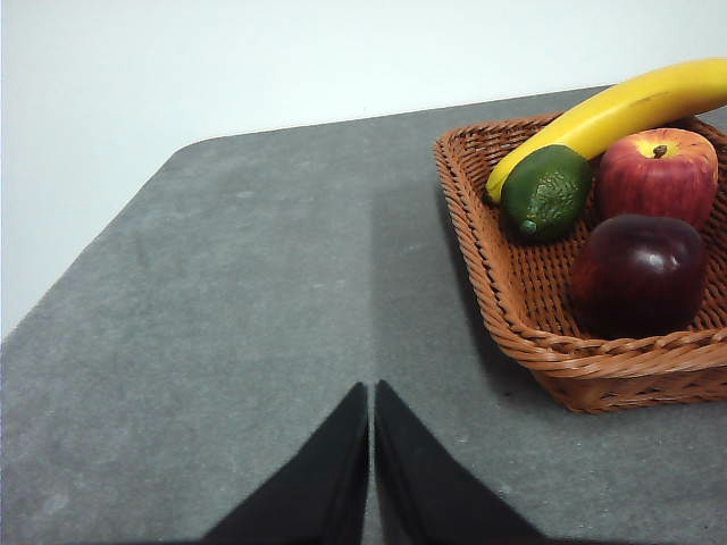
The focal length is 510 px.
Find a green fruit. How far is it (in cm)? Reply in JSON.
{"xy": [546, 190], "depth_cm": 33.5}
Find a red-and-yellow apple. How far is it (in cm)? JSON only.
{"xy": [657, 170], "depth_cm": 30.1}
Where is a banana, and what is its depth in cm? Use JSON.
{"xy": [690, 87], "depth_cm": 35.6}
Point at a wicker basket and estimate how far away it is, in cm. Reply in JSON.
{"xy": [592, 374], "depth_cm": 20.2}
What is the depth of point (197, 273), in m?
0.417
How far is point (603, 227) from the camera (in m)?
0.266
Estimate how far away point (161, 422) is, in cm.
28.6
